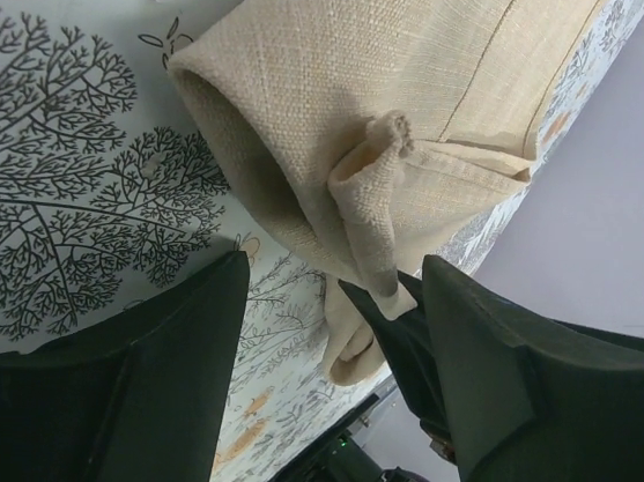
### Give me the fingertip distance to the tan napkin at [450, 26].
I'd put it at 9.5 centimetres.

